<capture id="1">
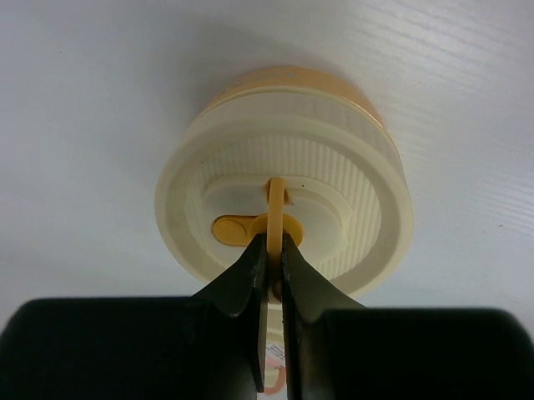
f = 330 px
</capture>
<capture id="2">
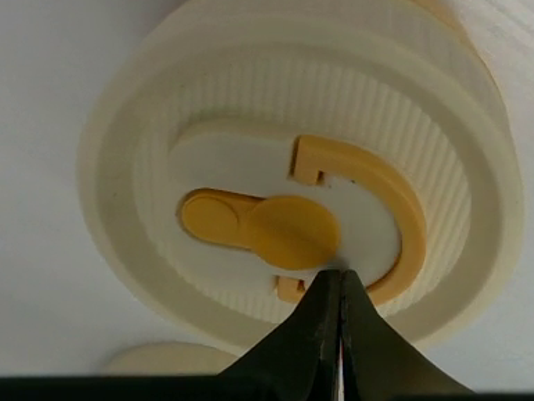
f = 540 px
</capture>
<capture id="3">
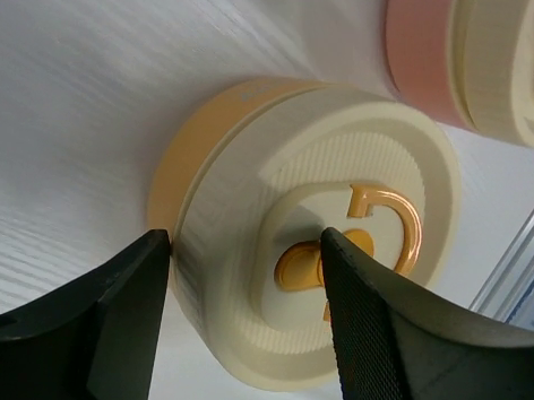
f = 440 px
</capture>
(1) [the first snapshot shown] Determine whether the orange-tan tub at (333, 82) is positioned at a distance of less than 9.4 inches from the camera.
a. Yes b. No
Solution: a
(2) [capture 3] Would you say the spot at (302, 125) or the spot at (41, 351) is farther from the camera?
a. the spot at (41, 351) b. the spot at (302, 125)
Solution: b
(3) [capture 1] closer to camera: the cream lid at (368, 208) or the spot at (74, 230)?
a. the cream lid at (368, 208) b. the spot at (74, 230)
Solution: a
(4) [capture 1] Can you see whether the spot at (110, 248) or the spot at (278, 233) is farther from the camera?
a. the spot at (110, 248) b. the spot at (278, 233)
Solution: a
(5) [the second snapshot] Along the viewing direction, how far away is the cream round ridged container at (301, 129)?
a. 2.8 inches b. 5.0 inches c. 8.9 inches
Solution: b
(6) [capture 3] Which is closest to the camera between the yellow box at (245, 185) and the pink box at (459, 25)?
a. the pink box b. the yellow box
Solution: b
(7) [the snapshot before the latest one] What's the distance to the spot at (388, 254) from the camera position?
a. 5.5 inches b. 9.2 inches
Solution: a
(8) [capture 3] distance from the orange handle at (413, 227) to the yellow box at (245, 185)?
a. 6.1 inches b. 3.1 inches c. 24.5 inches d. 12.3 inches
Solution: b
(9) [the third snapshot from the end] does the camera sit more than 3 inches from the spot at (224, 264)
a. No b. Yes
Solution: b
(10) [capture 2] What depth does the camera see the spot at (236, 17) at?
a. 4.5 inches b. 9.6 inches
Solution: a
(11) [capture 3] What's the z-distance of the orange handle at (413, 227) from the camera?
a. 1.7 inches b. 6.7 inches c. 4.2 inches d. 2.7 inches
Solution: b
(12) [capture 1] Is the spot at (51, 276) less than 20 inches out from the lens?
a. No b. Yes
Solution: b
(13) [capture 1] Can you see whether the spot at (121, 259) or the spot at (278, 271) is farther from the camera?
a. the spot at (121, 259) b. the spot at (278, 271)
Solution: a
